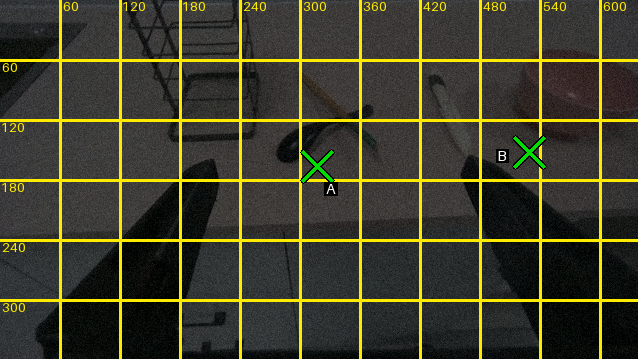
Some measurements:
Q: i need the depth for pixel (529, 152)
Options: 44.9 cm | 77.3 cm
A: 44.9 cm
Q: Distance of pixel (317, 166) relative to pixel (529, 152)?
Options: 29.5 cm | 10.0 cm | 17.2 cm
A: 29.5 cm
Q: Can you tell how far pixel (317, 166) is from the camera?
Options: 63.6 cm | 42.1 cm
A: 42.1 cm
